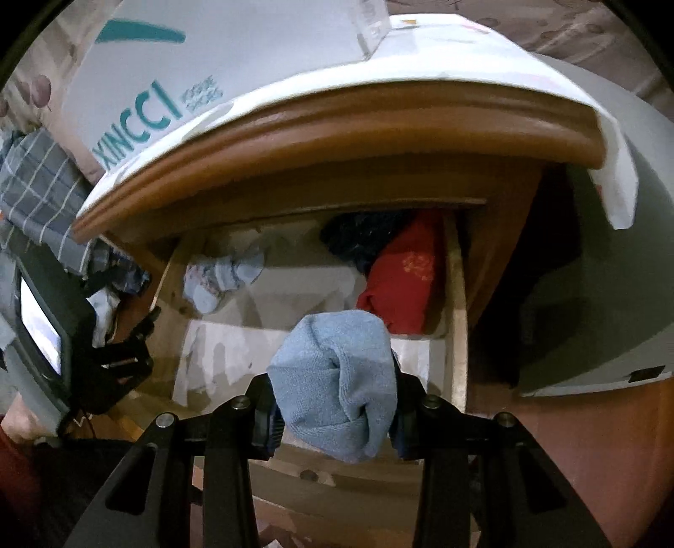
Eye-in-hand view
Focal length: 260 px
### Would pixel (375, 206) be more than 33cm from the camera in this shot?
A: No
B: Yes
A

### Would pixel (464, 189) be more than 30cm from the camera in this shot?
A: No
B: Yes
A

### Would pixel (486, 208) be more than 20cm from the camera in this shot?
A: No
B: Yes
A

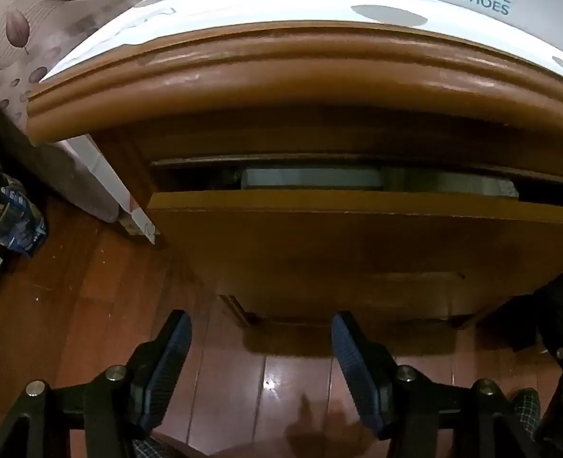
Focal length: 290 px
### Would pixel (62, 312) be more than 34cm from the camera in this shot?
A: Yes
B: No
A

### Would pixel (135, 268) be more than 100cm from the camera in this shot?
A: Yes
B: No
B

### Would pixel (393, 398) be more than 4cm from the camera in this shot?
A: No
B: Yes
B

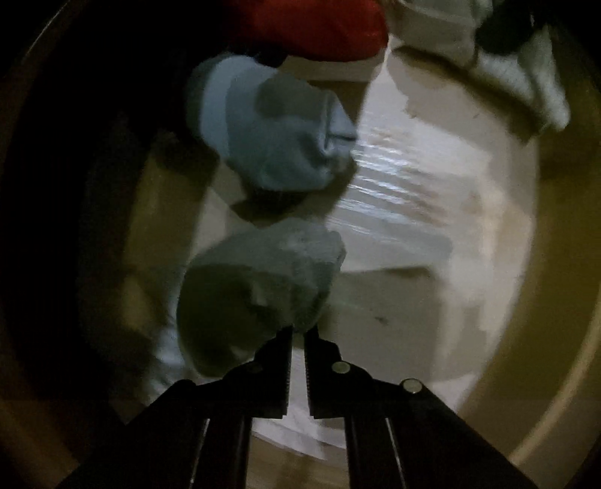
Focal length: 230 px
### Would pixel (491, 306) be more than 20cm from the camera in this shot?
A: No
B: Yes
A

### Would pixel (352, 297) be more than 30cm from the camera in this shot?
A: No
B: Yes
A

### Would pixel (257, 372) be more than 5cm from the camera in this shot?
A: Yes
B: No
A

